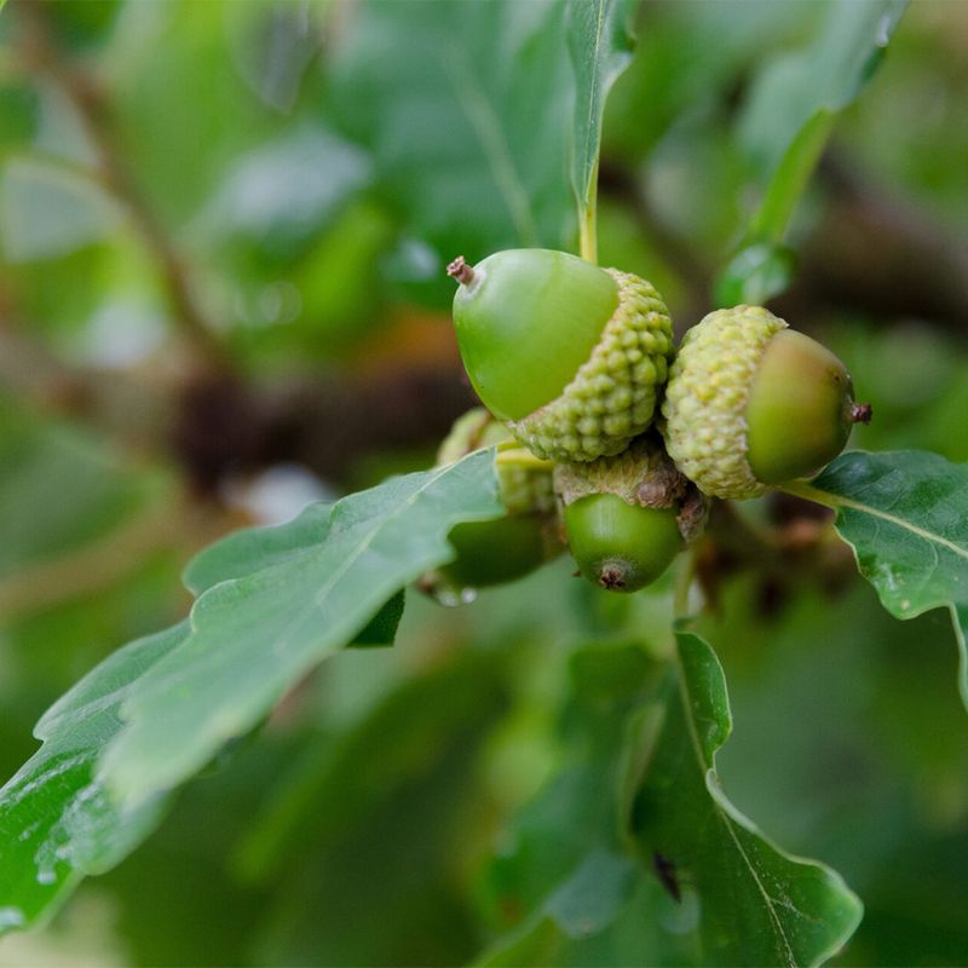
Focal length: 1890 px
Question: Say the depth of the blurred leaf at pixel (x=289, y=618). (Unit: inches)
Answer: 5.8

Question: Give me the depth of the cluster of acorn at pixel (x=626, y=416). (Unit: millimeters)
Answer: 170

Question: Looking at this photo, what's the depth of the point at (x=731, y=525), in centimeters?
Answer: 19.6

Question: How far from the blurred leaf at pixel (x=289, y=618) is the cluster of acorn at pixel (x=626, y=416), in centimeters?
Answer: 4.0

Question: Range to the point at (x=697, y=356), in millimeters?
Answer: 170

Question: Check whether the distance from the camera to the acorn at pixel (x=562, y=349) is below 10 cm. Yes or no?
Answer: No.

